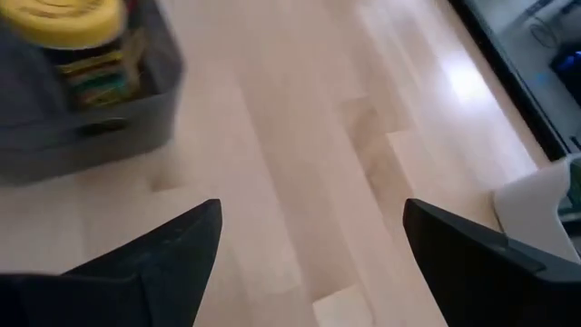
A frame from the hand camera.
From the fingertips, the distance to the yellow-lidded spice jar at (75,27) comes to 5.4 in.
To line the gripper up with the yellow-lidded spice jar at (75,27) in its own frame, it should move 4.3 in left and 2.6 in up.
